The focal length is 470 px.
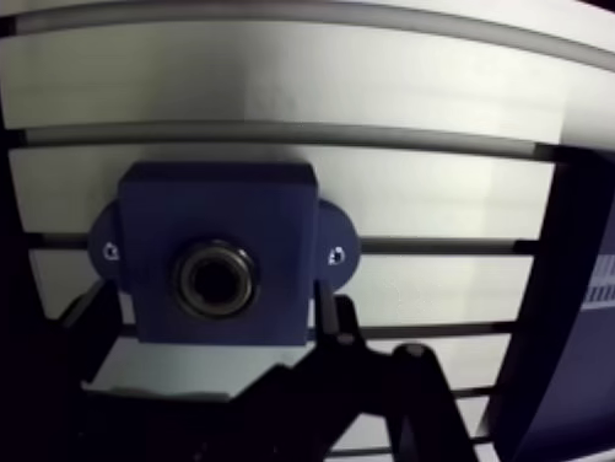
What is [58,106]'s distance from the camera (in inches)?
6.77

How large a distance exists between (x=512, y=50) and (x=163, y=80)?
14.5cm

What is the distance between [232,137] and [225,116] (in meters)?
0.013

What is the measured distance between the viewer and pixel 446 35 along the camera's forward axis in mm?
181

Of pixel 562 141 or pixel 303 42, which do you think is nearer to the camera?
pixel 303 42

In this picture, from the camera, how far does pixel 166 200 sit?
16.9cm

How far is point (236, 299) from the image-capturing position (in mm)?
176

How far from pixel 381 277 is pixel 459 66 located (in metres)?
0.102

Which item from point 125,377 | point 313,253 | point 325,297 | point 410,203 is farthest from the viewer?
point 125,377

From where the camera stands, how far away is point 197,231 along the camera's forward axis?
17.5 centimetres

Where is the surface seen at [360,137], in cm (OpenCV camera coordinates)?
(2.3, -4.0, 19.8)

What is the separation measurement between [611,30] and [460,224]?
12.4 cm

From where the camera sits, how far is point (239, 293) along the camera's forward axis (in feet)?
0.577

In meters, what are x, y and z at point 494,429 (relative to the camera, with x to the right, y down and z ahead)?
(0.125, 0.131, 0.276)

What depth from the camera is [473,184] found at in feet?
0.668

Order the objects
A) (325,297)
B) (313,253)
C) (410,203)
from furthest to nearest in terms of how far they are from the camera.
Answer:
(410,203)
(313,253)
(325,297)

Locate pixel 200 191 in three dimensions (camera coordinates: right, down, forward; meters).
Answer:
(-0.039, -0.015, 0.169)

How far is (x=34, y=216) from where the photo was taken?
191 millimetres

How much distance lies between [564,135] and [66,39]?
0.223m

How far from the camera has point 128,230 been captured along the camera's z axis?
0.172 m

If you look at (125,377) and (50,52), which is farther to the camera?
(125,377)

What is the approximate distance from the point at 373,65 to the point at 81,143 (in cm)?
12.7
